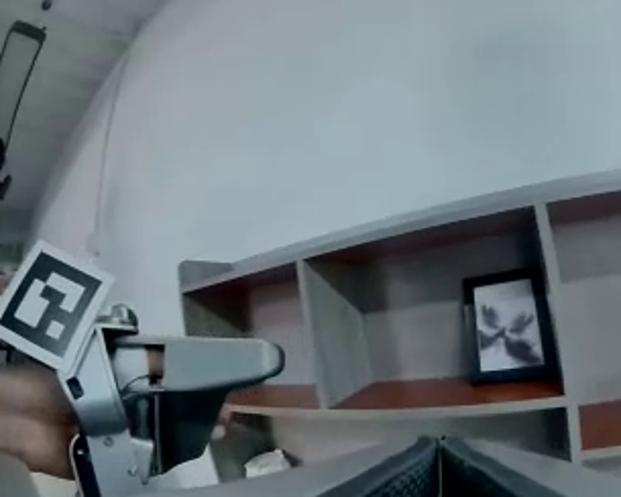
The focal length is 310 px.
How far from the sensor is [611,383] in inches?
9.81

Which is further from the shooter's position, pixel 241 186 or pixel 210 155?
pixel 210 155

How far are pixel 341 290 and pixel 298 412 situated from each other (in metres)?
0.19

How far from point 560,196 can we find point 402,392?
0.33 m

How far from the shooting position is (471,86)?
1.447 ft

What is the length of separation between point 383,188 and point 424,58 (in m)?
0.26

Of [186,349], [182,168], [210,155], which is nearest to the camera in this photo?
[186,349]

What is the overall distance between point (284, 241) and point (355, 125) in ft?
0.86

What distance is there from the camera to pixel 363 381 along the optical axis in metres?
0.46

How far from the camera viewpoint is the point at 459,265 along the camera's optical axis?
0.41 meters

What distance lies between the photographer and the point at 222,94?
2.894 feet

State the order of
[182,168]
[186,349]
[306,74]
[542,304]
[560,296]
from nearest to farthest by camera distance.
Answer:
[186,349] → [560,296] → [542,304] → [306,74] → [182,168]

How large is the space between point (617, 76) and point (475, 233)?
36.1 centimetres

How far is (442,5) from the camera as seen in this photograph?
0.50 meters

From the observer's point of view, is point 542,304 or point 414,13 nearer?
point 542,304

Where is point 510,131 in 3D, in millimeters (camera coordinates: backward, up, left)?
(-392, 193, -288)

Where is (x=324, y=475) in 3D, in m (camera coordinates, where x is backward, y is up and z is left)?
(-0.073, -0.061, 0.001)

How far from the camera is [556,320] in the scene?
0.732 ft

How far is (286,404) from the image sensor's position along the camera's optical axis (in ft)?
1.50

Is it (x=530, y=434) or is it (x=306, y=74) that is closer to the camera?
(x=530, y=434)

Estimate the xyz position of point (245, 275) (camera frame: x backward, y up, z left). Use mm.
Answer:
(-529, -43, 107)

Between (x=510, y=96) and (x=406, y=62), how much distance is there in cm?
21.5

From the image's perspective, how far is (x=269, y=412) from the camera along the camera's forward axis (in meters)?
0.45
